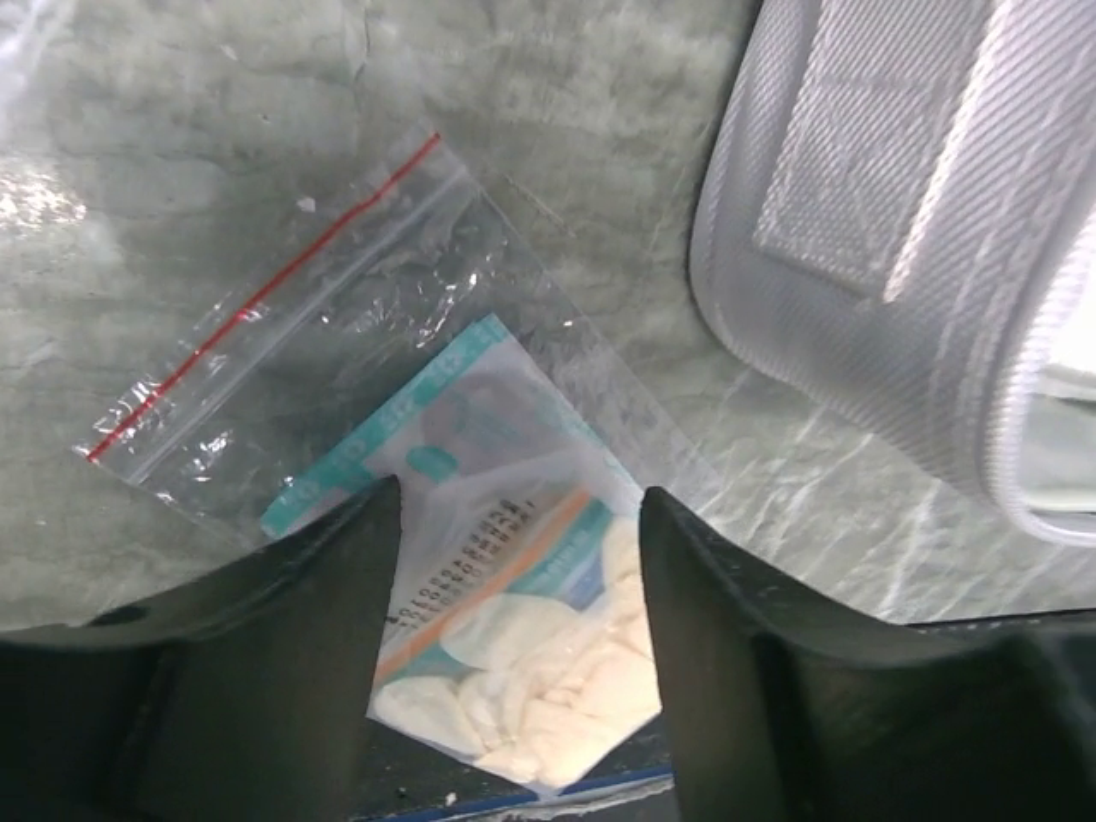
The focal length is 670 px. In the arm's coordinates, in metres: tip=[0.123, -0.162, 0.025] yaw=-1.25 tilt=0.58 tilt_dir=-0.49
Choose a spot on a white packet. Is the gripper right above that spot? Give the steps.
White packet: pixel (516, 667)
Where the gripper would land: (504, 475)
Gap right in the image: about 0.003 m
Gap up in the image: about -0.065 m
Image right, in the arm's axes = (cos(yaw), sin(yaw)) = (cos(-1.25), sin(-1.25)) = (0.315, -0.949)
Image up, in the arm's axes = (-sin(yaw), cos(yaw)) = (0.949, 0.315)
Move = gap right * image right + gap up * image up = 0.003 * (0.315, -0.949) + (-0.065) * (0.949, 0.315) = (-0.061, -0.023) m
Goal = tip + move = (0.123, -0.162) + (-0.061, -0.023) = (0.062, -0.185) m
Length of the move = sqrt((-0.061)^2 + (-0.023)^2) = 0.065 m
Lined up (within 0.02 m)? 0.065 >= 0.02, so no
